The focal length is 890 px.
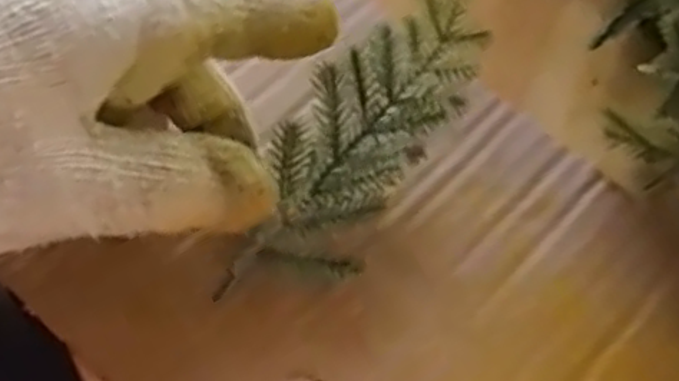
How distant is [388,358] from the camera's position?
287 mm

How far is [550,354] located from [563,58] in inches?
4.85

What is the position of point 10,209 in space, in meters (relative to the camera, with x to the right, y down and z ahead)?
(-0.087, 0.005, 0.237)

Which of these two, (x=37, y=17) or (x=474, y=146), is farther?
(x=474, y=146)

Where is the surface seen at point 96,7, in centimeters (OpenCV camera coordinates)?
(-6.6, -5.0, 24.2)

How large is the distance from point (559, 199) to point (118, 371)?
16.1 centimetres

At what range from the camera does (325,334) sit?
29.3cm

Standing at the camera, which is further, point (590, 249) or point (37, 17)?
point (590, 249)

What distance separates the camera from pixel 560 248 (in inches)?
11.98

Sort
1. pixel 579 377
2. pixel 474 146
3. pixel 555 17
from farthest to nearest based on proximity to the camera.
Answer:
pixel 555 17
pixel 474 146
pixel 579 377

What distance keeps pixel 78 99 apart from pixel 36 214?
3.4cm

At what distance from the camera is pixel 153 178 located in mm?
247

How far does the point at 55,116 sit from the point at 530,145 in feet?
0.553

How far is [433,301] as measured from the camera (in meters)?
0.296

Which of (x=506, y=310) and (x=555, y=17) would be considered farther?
(x=555, y=17)

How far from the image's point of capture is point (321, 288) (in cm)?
29.9

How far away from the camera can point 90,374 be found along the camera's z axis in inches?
11.62

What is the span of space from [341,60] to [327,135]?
0.025 metres

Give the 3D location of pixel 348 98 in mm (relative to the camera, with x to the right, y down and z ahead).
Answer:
(3, -31, 296)

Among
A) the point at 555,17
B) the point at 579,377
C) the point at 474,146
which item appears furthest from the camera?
the point at 555,17

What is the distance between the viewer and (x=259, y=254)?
0.297 meters

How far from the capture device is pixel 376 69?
0.296m

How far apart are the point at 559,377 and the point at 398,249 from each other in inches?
2.61
